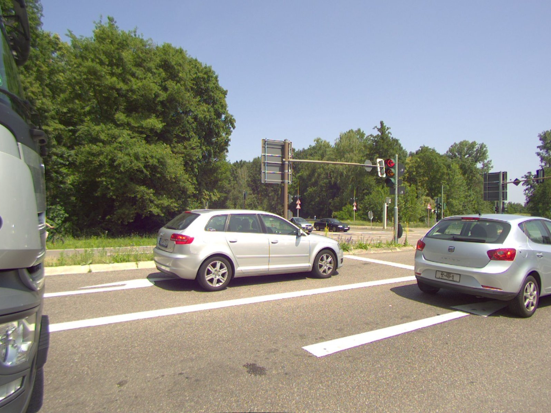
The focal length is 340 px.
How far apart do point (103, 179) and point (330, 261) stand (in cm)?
1711

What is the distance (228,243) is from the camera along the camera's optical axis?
6126 millimetres

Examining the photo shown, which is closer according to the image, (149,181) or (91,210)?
(91,210)

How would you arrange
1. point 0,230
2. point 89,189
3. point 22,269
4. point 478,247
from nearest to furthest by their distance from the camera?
point 0,230, point 478,247, point 22,269, point 89,189

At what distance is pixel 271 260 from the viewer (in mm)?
6717

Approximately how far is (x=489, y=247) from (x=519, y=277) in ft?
1.76

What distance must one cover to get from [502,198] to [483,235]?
40717 mm

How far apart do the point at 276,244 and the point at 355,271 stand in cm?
249

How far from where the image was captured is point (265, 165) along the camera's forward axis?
76.7ft

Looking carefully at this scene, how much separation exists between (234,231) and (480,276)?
3.91 m

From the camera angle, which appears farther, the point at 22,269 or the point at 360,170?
the point at 360,170

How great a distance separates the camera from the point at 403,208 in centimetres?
6038

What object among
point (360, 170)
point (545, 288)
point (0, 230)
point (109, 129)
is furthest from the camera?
point (360, 170)

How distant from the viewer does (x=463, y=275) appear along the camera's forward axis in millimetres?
5215

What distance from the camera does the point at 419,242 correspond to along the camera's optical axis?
6.05 metres

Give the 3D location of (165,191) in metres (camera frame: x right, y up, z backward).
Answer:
(-8.29, 1.09, -25.15)

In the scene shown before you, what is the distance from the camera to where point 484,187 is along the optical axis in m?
40.9

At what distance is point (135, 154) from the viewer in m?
19.7

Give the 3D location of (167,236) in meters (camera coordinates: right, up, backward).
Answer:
(-1.89, -0.51, -5.82)

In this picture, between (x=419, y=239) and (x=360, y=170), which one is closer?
(x=419, y=239)

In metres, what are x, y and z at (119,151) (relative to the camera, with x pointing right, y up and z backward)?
(-9.03, 3.02, -19.14)

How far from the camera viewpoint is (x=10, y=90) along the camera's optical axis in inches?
64.1

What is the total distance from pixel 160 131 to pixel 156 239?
22.5 meters
